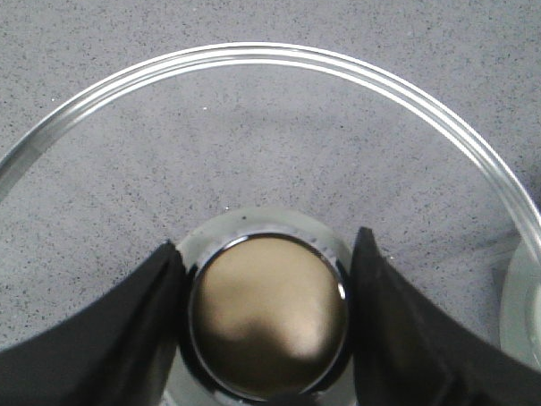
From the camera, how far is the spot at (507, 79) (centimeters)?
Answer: 39.8
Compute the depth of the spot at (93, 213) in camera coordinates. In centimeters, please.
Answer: 36.1
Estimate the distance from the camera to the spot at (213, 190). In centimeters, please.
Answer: 36.7
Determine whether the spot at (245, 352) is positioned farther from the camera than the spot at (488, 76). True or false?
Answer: False
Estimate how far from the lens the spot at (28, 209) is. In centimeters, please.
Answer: 36.2
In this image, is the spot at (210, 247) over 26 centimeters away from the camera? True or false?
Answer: False
